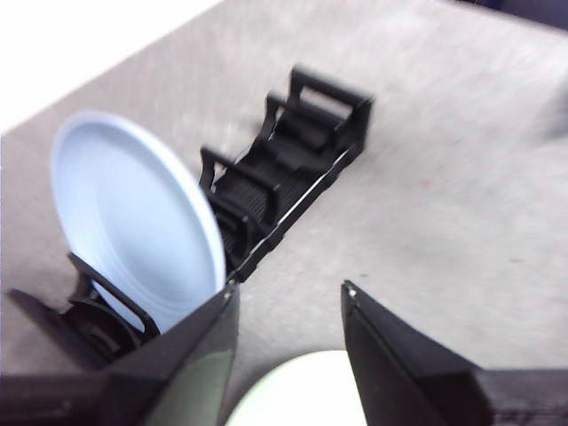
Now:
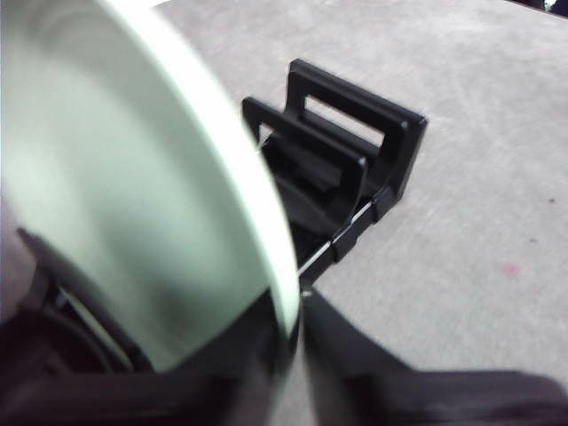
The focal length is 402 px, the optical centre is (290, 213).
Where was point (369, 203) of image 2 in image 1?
[344, 153]
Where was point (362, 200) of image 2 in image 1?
[340, 151]
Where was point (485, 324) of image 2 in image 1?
[411, 211]
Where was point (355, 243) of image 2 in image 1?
[338, 176]
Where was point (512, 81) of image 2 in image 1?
[439, 63]
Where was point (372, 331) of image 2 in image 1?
[350, 219]
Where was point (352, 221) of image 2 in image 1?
[334, 164]
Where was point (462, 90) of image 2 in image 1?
[405, 74]
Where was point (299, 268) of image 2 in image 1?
[308, 189]
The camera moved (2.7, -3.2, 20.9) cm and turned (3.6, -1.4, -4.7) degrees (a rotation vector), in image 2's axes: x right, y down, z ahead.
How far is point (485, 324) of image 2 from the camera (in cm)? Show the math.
Same point in image 1: (411, 211)
Lens distortion: small
Corrected for the turn = (411, 211) rotated by (-3.6, 1.4, 4.7) degrees = (421, 247)
Parallax in y = 247 − 324 = -77 px
Pixels from centre = 247 − 213 = 34 px
Depth = (focal length × move down − pixels from centre × move ahead) / parallax = (402 × (-3.2) − 34 × 20.9) / (-77) = (-1286.4 − 710.6) / (-77) = -1997 / (-77) = 25.9 cm
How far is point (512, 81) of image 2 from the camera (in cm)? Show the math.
Same point in image 1: (439, 63)
Lens distortion: small
Corrected for the turn = (439, 63) rotated by (-3.6, 1.4, 4.7) degrees = (458, 103)
Parallax in x = 458 − 512 = -54 px
Pixels from centre = 458 − 290 = 168 px
Depth = (focal length × move right − pixels from centre × move ahead) / parallax = (402 × 2.7 − 168 × 20.9) / (-54) = (1085.4 − 3511.2) / (-54) = -2425.8 / (-54) = 44.9 cm
